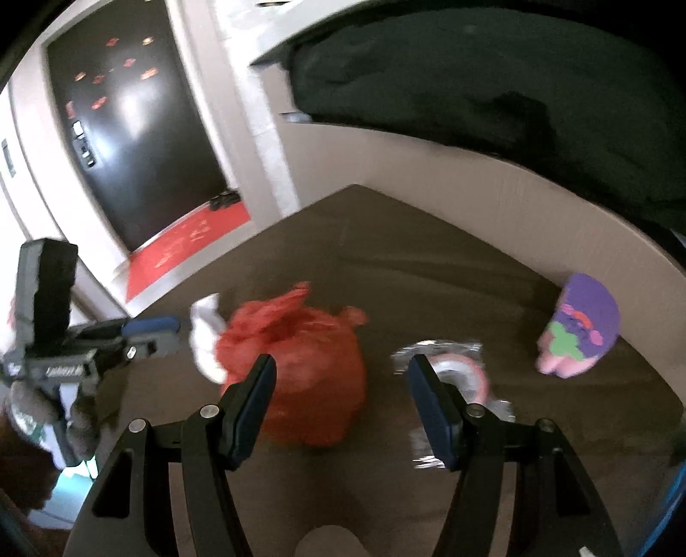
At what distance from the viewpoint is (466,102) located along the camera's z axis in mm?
170

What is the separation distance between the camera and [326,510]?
12.6cm

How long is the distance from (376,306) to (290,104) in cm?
48.1

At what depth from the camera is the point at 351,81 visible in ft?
0.880

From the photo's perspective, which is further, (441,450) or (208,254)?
(208,254)

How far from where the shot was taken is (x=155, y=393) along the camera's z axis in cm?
20.8

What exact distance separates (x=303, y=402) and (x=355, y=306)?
0.120 m

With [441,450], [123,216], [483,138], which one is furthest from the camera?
[123,216]

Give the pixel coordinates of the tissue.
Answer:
(206, 338)

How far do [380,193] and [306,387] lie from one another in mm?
326

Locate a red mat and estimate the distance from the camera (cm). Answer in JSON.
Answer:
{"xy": [180, 248], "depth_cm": 145.0}

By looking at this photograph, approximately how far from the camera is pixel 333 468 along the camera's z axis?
0.148 m

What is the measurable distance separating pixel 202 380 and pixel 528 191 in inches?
14.00

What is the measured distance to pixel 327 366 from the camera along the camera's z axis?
5.69 inches

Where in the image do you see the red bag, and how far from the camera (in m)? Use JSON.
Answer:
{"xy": [308, 369], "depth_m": 0.140}

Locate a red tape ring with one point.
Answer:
(467, 377)

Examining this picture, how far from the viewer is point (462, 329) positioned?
0.664 ft

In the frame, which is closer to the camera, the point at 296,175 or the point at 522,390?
the point at 522,390

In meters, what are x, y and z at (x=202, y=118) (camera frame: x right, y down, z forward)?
(-0.976, -1.208, 1.369)

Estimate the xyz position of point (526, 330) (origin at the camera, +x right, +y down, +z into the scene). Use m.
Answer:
(0.160, 0.035, 0.185)

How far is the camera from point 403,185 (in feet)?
1.128

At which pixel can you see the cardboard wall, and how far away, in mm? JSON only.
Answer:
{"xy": [493, 179], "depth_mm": 219}
